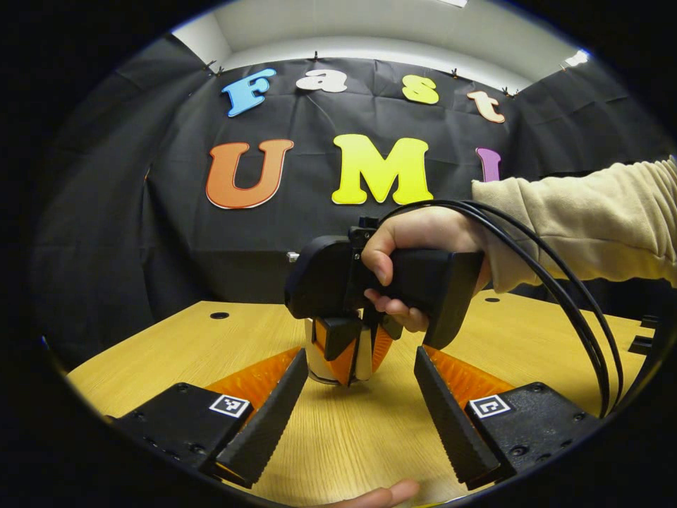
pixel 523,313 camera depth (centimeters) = 43
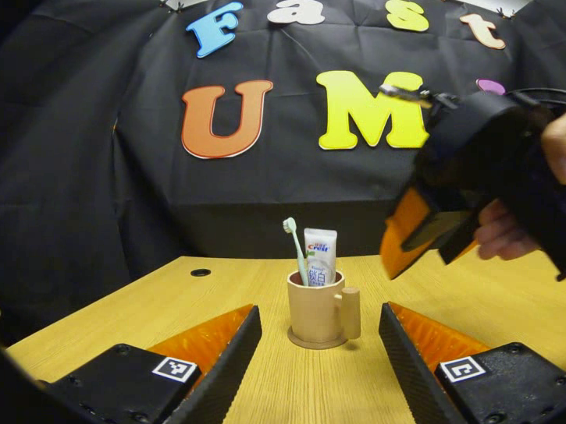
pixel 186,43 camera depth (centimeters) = 65
